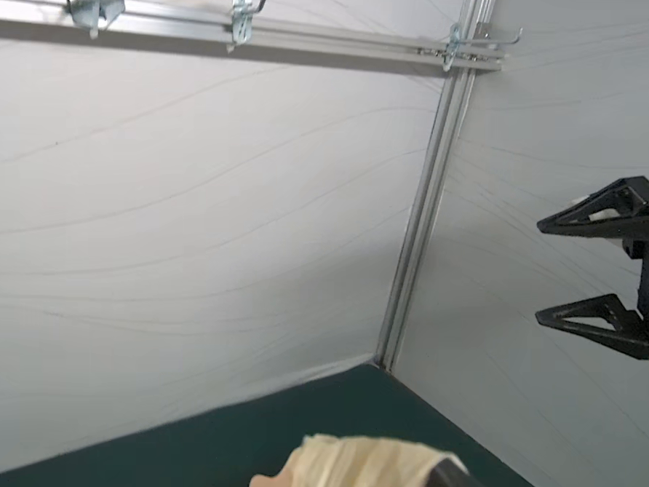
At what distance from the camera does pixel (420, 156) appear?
93 cm
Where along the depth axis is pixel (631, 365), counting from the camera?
80 cm
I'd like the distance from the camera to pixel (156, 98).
54 cm
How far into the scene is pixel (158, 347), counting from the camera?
67 cm
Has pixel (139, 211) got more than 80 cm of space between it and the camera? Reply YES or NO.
NO
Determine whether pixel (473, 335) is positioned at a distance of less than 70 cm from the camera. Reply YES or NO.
NO
